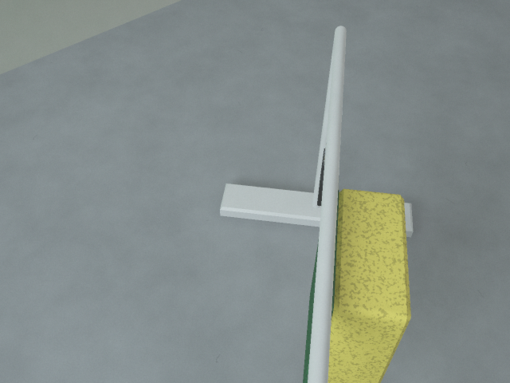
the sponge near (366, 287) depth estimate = 21.4cm.
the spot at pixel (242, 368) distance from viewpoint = 36.6cm.
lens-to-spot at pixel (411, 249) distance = 43.1cm.
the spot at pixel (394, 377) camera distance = 36.2cm.
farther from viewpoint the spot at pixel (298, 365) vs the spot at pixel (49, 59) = The spot at pixel (49, 59).
